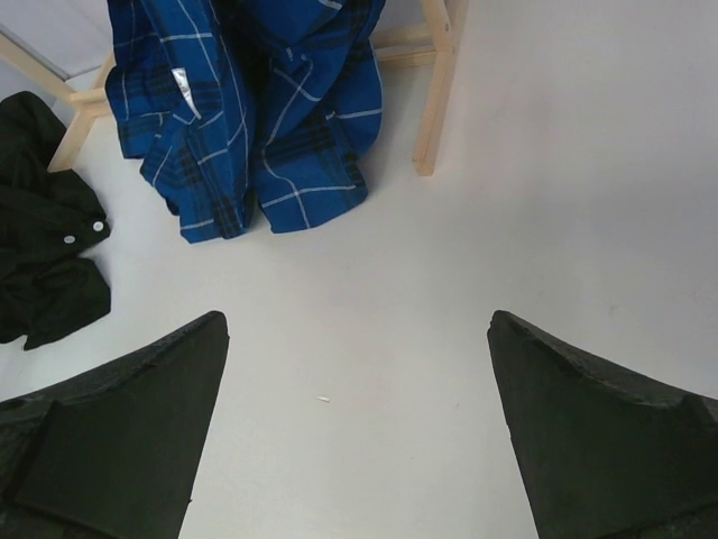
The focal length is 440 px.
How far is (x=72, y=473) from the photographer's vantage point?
68 mm

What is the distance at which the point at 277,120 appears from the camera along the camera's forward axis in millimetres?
339

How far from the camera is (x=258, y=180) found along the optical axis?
391 mm

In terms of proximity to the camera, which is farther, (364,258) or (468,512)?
(364,258)

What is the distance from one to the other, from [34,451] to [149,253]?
1.642 ft

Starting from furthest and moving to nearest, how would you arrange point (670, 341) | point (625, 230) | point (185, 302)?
point (185, 302) → point (625, 230) → point (670, 341)

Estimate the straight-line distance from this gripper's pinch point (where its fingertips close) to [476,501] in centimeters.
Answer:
20.4

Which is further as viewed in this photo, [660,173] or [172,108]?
[172,108]

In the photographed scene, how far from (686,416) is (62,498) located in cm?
9.5

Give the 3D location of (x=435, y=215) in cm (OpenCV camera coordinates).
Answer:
(6.2, -4.6, 37.4)

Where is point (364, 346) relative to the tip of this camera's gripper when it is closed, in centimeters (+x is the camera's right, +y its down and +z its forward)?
(0.3, 4.6, 20.7)

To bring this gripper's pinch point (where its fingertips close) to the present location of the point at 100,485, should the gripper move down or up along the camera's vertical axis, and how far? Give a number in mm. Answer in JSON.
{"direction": "down", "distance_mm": 21}

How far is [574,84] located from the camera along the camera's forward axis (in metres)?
0.366

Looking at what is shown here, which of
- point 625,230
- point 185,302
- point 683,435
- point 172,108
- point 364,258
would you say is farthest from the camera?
point 172,108

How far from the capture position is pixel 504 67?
1.320 ft

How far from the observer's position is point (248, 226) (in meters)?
0.449

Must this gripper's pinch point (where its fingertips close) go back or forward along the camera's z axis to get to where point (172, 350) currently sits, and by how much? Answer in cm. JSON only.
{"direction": "back", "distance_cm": 4.4}

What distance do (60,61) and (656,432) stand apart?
106.5 centimetres

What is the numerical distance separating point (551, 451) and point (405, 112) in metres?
0.384

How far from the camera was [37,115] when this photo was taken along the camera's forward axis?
0.693m

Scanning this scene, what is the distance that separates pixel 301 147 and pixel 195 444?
281mm

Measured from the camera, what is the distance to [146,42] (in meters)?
0.532

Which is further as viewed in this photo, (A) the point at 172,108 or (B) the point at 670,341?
(A) the point at 172,108

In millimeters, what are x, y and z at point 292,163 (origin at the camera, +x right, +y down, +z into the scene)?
(-59, -89, 368)

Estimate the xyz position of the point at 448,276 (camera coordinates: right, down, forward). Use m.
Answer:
(0.068, 0.006, 0.349)

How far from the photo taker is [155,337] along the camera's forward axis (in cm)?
46.0

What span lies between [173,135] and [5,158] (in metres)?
0.256
